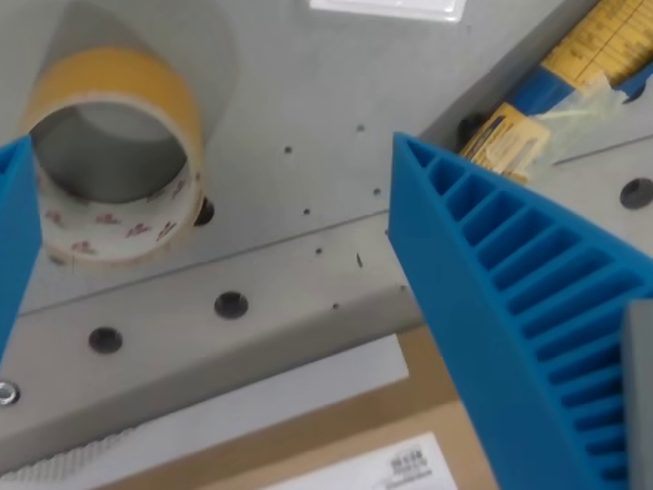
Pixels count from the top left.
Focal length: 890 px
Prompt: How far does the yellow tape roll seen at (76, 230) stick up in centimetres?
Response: 5.2

